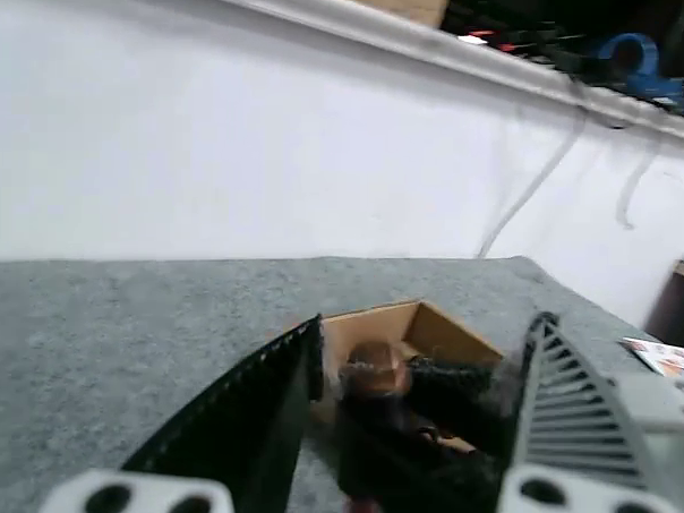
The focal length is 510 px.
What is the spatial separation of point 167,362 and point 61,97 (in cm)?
21.9

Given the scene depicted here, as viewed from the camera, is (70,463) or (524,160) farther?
(524,160)

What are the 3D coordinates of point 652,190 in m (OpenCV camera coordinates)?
(0.551, -0.116, 0.914)

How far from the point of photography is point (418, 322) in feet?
1.485

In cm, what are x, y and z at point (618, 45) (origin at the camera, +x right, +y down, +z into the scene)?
(39.6, -30.2, 73.8)

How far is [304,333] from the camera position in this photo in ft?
0.388

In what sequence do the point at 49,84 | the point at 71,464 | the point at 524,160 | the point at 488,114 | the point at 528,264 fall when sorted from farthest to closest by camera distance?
1. the point at 528,264
2. the point at 524,160
3. the point at 488,114
4. the point at 49,84
5. the point at 71,464

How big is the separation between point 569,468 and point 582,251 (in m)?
0.887

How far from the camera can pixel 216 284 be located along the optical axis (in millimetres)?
467

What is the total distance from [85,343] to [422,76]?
41.9 centimetres

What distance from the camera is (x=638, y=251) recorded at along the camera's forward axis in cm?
98.5

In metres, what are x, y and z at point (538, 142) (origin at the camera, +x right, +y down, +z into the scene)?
(0.268, -0.156, 0.701)

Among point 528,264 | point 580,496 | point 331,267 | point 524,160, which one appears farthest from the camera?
point 528,264

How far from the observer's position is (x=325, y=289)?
0.517m

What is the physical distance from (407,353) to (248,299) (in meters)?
0.148

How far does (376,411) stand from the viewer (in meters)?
0.132

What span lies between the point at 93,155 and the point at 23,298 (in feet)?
0.411

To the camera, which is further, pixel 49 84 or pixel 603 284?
pixel 603 284

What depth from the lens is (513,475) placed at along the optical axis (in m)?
0.077

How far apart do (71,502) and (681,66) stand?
3.558ft

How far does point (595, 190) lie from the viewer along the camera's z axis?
2.701 feet

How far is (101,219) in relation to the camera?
1.455ft
